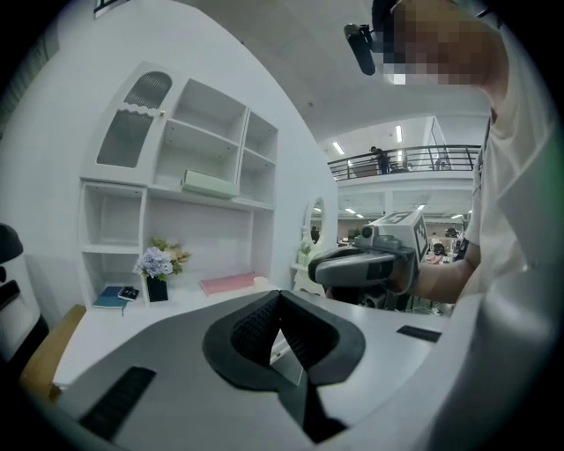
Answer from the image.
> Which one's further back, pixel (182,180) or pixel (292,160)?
Pixel (292,160)
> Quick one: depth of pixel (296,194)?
4.7 feet
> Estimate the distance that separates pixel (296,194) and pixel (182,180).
3.7 feet
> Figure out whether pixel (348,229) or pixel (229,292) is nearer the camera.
Pixel (229,292)
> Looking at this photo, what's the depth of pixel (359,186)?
12.2 feet
